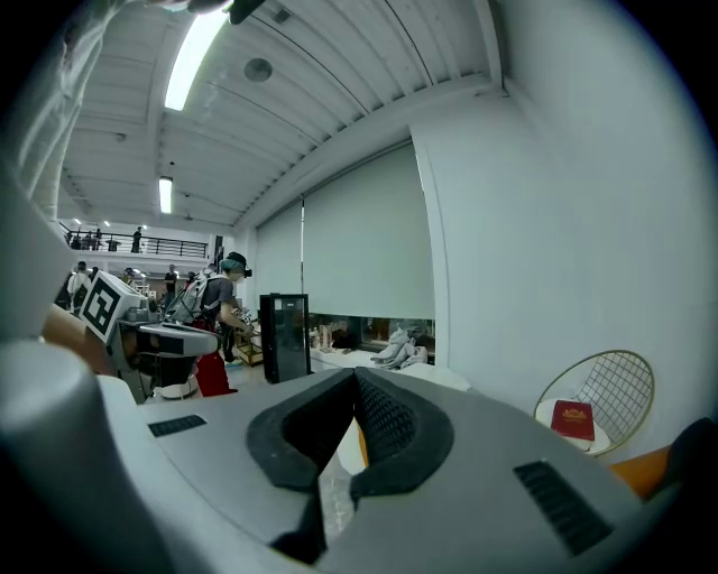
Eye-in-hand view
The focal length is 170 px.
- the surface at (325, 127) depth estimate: 5.1 feet
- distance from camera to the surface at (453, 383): 2.8 feet
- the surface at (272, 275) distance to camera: 9.5 feet
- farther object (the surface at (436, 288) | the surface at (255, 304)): The surface at (255, 304)
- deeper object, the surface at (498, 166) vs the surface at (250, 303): The surface at (250, 303)
